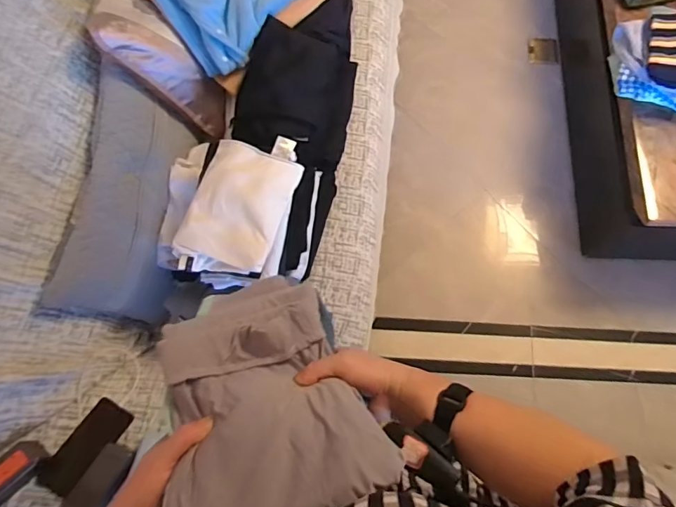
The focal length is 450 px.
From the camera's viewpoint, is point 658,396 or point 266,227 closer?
point 266,227

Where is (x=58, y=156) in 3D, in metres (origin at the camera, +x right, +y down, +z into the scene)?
(-0.574, -0.204, 1.024)

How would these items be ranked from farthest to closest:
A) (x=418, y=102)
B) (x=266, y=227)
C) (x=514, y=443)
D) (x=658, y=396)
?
(x=418, y=102), (x=658, y=396), (x=266, y=227), (x=514, y=443)

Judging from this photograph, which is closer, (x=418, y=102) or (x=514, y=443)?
(x=514, y=443)

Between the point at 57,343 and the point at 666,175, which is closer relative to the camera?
the point at 57,343

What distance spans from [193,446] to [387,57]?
3.924ft

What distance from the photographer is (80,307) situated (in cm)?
96.3

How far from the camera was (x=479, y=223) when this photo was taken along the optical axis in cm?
152.3

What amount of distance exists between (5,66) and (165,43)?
298 mm

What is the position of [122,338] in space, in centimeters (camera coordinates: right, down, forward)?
(-45.6, 18.2, 104.2)

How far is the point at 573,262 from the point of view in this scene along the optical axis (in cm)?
146.7

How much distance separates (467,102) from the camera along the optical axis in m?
1.62

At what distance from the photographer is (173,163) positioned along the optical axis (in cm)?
111.1

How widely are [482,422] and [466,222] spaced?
3.936 ft

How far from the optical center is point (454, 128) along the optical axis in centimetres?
160.7

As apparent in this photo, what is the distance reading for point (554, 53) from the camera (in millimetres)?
1724

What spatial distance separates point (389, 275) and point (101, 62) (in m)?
0.96

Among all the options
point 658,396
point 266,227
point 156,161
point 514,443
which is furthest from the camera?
point 658,396

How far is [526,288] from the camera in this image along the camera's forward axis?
1450 mm

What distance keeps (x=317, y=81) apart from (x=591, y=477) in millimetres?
1006

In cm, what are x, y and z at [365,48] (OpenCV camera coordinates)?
(8.4, -58.4, 127.7)

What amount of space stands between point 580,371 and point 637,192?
60.9 centimetres

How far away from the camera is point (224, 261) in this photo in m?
0.89
